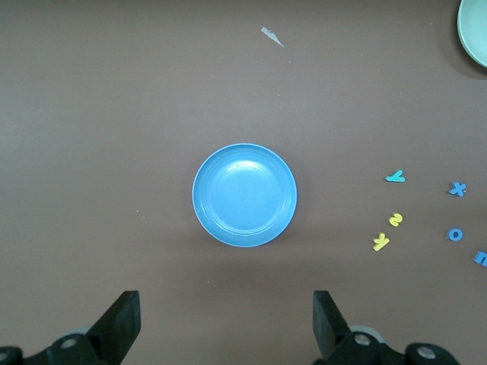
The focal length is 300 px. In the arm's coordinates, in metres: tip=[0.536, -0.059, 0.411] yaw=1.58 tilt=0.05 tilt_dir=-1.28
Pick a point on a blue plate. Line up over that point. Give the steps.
Blue plate: at (244, 195)
Spot straight below the gripper: (251, 196)
Offset right in the picture ≈ -0.014 m
Offset up in the picture ≈ 0.000 m
Picture right, in the arm's axes = (cos(yaw), sin(yaw)) = (cos(1.58), sin(1.58)) = (-0.009, 1.000)
Picture up, in the arm's axes = (-sin(yaw), cos(yaw)) = (-1.000, -0.009)
Move = offset right × picture right + offset up × picture up = -0.014 × (-0.009, 1.000) + 0.000 × (-1.000, -0.009) = (0.000, -0.014) m
Goal = tip + move = (0.536, -0.059) + (0.000, -0.014) = (0.536, -0.073) m
Length of the move = √(0.000² + (-0.014)²) = 0.014 m
Already lined up (within 0.02 m)? 0.014 < 0.02, so yes
